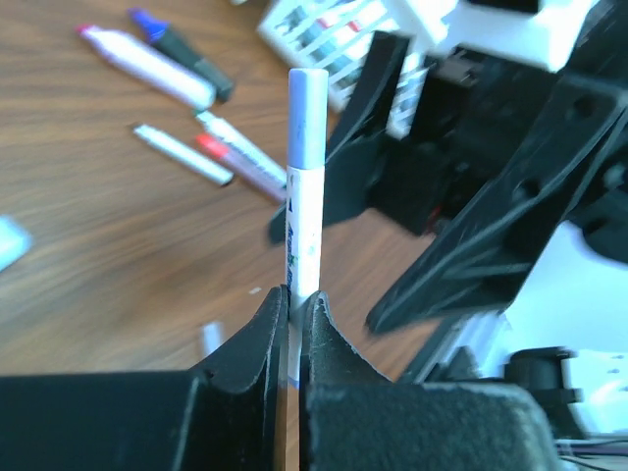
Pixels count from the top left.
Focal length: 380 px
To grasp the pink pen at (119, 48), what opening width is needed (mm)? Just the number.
26
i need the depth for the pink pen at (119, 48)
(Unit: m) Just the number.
0.278
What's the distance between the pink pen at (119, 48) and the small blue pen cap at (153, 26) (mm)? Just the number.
44
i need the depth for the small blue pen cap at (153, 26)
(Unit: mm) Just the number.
306
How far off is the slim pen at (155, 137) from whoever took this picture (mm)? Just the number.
287
